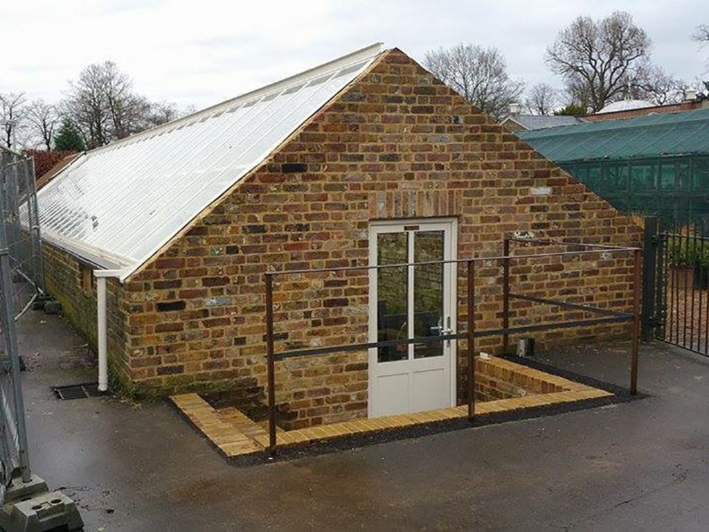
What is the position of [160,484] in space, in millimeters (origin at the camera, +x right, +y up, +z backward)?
(-1286, -1451, -5090)

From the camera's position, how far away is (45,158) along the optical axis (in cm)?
3438

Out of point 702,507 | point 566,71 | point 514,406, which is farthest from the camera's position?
point 566,71

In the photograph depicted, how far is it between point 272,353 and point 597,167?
59.4 feet

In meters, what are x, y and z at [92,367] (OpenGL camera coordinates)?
(-2.88, -1.11, -8.41)

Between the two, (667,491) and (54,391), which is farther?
(54,391)

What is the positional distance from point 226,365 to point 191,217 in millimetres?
1450

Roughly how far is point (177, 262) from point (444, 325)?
303 centimetres

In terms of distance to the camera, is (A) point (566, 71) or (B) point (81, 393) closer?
(B) point (81, 393)

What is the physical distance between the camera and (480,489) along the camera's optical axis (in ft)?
16.3

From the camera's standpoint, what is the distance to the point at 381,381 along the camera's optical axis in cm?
821

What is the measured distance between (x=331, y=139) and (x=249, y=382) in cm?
254

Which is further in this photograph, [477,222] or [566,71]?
[566,71]

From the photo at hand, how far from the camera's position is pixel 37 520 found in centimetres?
411

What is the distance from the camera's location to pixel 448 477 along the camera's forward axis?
516cm

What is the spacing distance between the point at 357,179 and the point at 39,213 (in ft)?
38.8

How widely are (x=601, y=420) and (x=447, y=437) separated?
1.38m

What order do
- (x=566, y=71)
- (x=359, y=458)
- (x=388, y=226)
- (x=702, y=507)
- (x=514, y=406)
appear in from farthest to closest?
(x=566, y=71)
(x=388, y=226)
(x=514, y=406)
(x=359, y=458)
(x=702, y=507)

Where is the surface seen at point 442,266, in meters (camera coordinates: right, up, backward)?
(0.96, 0.00, -8.36)

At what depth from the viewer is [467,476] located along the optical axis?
17.0 feet

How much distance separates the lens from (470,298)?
6.21 meters

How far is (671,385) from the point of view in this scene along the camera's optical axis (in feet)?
24.3

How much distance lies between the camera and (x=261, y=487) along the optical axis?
4.99 m
